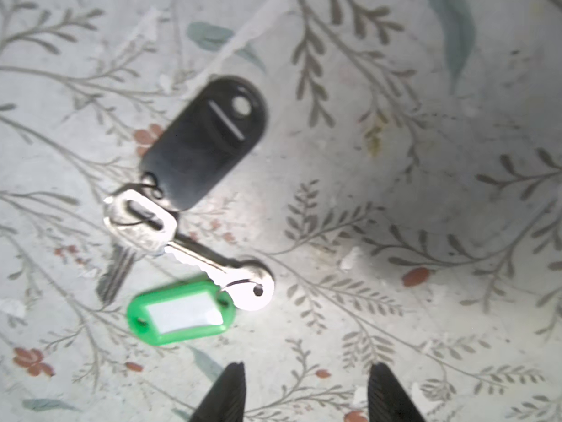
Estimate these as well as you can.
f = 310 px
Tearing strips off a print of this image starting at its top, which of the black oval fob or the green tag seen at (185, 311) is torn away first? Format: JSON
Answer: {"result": "the black oval fob"}
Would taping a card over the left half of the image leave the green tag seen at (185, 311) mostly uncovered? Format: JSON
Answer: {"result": "no"}
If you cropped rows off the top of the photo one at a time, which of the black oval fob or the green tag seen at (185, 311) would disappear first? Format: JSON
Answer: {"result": "the black oval fob"}
